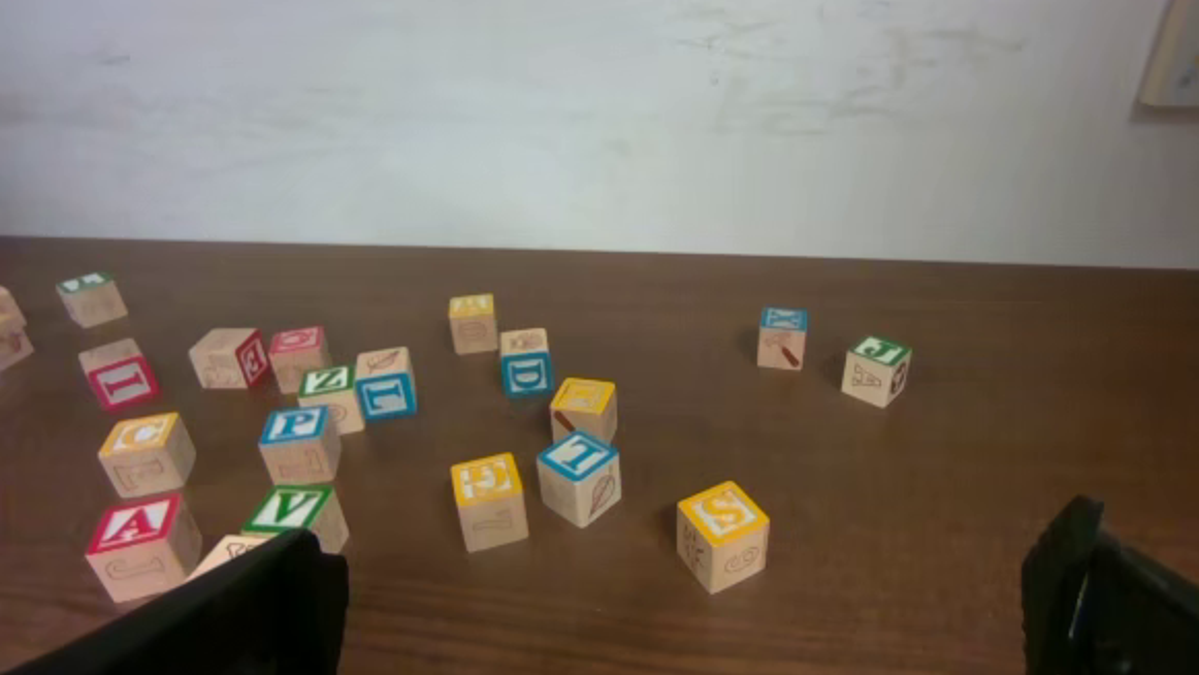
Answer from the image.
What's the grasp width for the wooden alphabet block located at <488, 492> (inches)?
About 1.2 inches.
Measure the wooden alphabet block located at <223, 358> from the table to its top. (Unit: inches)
About 1.2 inches.
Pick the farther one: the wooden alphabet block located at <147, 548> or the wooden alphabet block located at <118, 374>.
The wooden alphabet block located at <118, 374>.
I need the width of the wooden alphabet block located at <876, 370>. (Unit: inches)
About 1.6 inches.
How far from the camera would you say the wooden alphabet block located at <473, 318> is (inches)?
About 18.7 inches.
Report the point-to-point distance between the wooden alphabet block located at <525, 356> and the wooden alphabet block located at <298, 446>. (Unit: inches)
About 5.4 inches.
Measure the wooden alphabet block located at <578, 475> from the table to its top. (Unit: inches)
About 1.3 inches.
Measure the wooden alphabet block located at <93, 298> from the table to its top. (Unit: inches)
About 1.3 inches.
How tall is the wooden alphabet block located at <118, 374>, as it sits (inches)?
About 1.3 inches.
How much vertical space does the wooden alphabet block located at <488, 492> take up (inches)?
About 1.2 inches.
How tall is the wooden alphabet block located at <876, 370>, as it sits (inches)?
About 1.1 inches.
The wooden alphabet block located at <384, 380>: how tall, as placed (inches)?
About 1.2 inches.
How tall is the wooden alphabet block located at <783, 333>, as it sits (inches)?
About 1.3 inches.
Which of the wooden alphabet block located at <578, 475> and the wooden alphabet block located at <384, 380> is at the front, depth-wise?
The wooden alphabet block located at <578, 475>.
